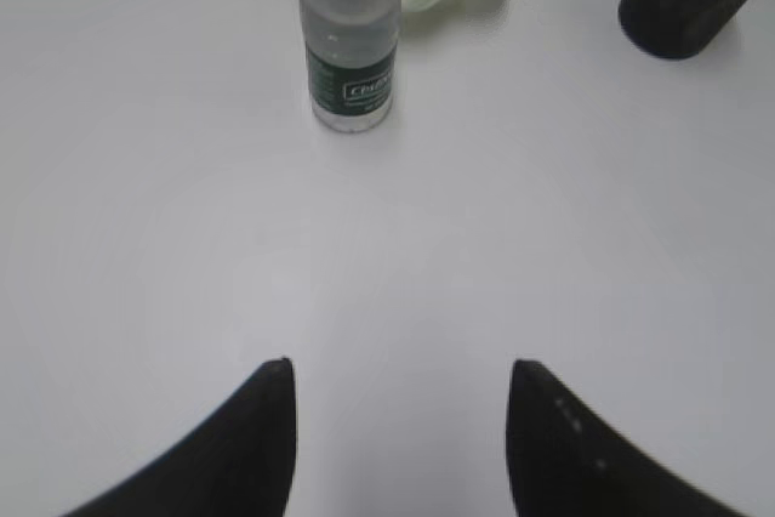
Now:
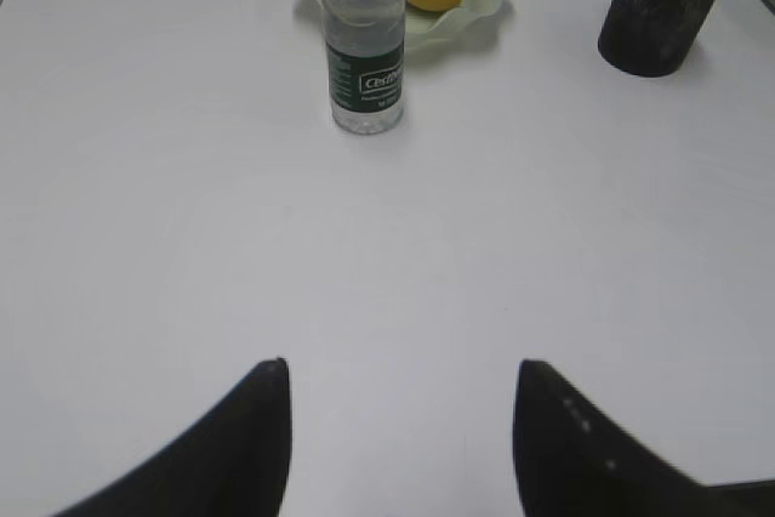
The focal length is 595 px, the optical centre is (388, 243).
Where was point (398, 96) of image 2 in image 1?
[387, 95]
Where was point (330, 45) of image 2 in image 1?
[310, 49]
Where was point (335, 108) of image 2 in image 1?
[316, 105]
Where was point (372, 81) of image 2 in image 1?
[359, 89]
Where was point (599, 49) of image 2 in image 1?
[619, 18]
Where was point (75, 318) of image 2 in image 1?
[43, 368]
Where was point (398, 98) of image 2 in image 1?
[387, 97]
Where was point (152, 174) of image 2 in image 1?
[112, 184]
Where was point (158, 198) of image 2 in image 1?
[121, 216]
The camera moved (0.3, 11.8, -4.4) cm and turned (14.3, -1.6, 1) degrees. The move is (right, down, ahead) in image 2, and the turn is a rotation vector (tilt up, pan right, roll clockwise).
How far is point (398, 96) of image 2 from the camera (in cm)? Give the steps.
Same point in image 1: (387, 95)
Lens distortion: small
Corrected for the turn = (387, 95) rotated by (-14.3, 1.6, -1) degrees = (402, 246)
Disparity in y = 246 − 96 = 150 px
Pixels from centre = 246 − 243 = 3 px
Depth = (focal length × move down − pixels from centre × move ahead) ÷ disparity = (595 × 11.8 − 3 × (-4.4)) ÷ 150 = (7021 − (-13.2)) ÷ 150 = 7034.2 ÷ 150 = 46.9 cm
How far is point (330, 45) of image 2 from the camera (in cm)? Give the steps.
Same point in image 1: (310, 49)
Lens distortion: small
Corrected for the turn = (310, 49) rotated by (-14.3, 1.6, -1) degrees = (328, 205)
Disparity in y = 205 − 45 = 160 px
Pixels from centre = 205 − 243 = -38 px
Depth = (focal length × move down − pixels from centre × move ahead) ÷ disparity = (595 × 11.8 − (-38) × (-4.4)) ÷ 160 = (7021 − 167.2) ÷ 160 = 6853.8 ÷ 160 = 42.8 cm
